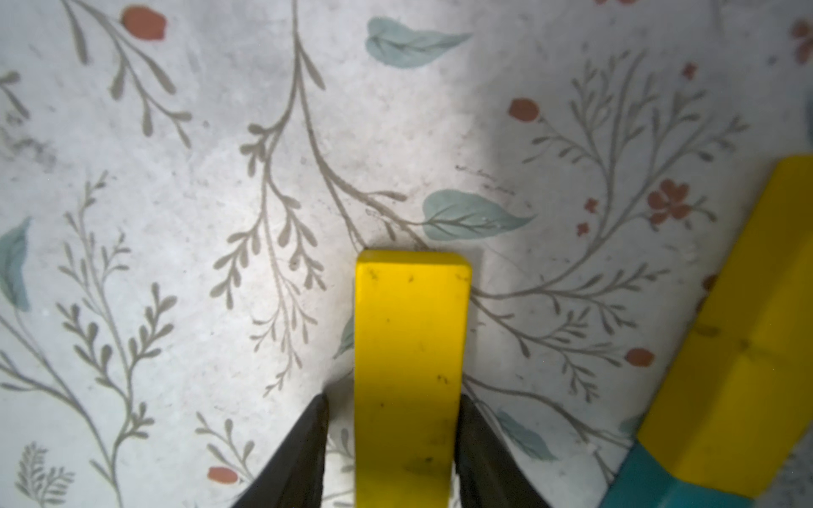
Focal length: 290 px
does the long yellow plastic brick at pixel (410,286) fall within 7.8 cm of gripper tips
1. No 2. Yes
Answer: 2.
